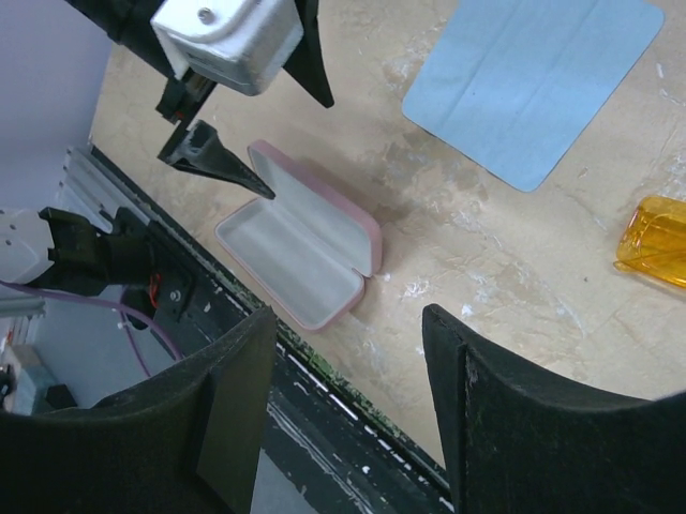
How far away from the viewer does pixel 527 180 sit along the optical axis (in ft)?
1.00

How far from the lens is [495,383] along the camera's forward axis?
78 millimetres

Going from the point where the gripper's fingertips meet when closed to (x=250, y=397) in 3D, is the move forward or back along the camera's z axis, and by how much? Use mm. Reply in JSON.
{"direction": "back", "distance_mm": 38}

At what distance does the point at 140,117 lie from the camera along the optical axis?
0.59 metres

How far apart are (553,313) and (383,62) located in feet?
0.83

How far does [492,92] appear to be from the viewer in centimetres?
31.8

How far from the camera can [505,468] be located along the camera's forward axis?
0.07m

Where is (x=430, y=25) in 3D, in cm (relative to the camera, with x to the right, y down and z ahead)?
(6.7, -19.7, 34.5)

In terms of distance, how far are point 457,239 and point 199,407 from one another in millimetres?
287

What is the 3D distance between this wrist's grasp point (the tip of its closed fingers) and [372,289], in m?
0.23

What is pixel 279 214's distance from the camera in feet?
1.44

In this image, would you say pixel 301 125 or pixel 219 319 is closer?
pixel 301 125

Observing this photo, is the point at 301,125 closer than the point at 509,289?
No

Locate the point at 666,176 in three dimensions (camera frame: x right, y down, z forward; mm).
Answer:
(197, -54, 259)

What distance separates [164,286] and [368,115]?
0.35 meters

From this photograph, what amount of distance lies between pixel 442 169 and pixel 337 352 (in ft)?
0.64

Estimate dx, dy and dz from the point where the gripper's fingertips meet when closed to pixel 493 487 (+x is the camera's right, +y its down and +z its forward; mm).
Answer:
(28, 26, -73)

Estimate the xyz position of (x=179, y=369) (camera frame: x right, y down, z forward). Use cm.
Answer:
(-3.7, 2.4, 9.2)

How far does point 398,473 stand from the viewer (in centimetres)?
36.6

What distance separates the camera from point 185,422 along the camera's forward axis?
7.0 cm

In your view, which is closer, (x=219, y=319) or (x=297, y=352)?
(x=297, y=352)

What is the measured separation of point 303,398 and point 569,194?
0.996 ft

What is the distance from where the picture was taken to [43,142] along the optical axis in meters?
0.66

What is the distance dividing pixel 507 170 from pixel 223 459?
0.29 metres

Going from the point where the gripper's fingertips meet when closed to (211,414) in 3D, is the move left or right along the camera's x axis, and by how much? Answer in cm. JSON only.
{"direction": "left", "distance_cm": 2.6}

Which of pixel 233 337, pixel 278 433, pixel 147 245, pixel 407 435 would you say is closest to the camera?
pixel 233 337

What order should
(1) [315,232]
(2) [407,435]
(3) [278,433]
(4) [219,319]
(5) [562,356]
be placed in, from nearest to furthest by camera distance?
(5) [562,356], (2) [407,435], (1) [315,232], (3) [278,433], (4) [219,319]
